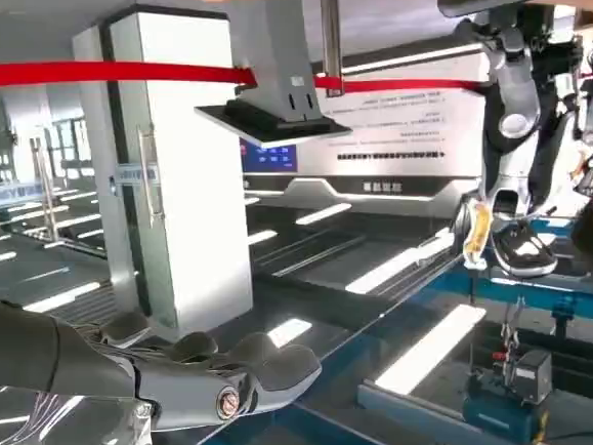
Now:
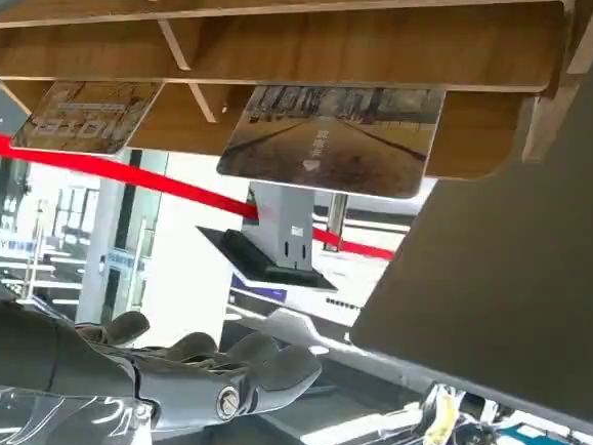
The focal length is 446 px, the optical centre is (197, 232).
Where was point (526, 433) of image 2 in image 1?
[556, 224]
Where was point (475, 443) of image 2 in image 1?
[513, 238]
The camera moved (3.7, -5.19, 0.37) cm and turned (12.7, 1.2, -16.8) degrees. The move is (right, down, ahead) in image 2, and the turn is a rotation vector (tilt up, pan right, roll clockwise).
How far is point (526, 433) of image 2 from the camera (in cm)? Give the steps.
In image 1: (556, 224)
Lens distortion: small
Corrected for the turn = (556, 224) rotated by (-12.7, -1.2, 16.8) degrees = (529, 429)
Disparity in y = 429 − 433 = -4 px, too small to triangulate
Depth by eye ≈ 501.2 cm
